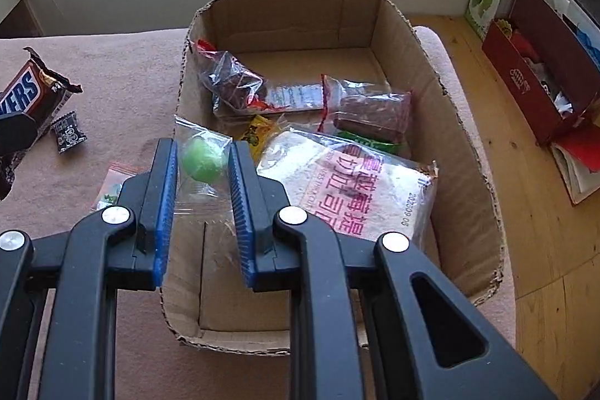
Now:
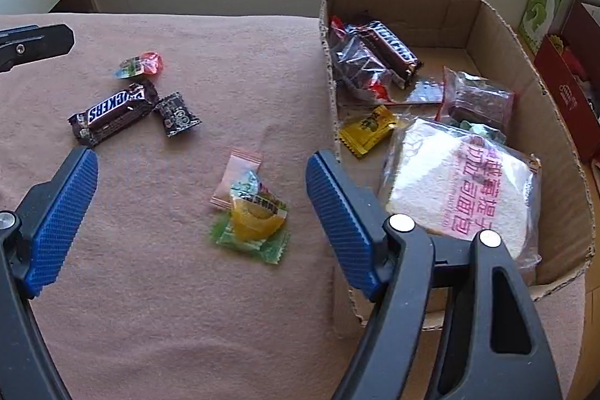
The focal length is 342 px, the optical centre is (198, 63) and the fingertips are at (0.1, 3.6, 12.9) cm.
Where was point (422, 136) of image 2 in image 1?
[288, 146]
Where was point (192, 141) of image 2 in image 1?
[81, 157]
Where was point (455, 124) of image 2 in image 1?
[335, 132]
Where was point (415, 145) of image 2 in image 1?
[276, 156]
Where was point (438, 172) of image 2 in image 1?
[298, 184]
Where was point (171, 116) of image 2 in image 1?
[63, 133]
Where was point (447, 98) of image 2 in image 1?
[330, 106]
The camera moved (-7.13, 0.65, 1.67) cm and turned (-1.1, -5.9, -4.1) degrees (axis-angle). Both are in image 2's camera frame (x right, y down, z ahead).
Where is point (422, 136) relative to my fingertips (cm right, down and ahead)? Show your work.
Match in image 1: (288, 146)
Lens distortion: too large to triangulate
Depth by eye ~ 17.9 cm
Right of the camera ~ 14.2 cm
Down from the camera ~ 4.7 cm
From the fingertips = (right, down, depth) - fingertips = (14.2, 4.7, 17.9) - (0.1, 3.6, 12.9) = (14.1, 1.1, 5.0) cm
Between the fingers? no
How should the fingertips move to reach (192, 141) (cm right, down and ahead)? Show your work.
Match in image 1: (81, 157)
Lens distortion: too large to triangulate
Depth by eye ~ 26.2 cm
Right of the camera = (x - centre x) * depth / focal length = (192 - 198) * 26.2 / 342 = -0.5 cm
Down from the camera = (y - centre y) * depth / focal length = (141 - 63) * 26.2 / 342 = 6.0 cm
From the fingertips = (right, down, depth) - fingertips = (-0.5, 6.0, 26.2) - (0.1, 3.6, 12.9) = (-0.6, 2.4, 13.3) cm
Between the fingers? no
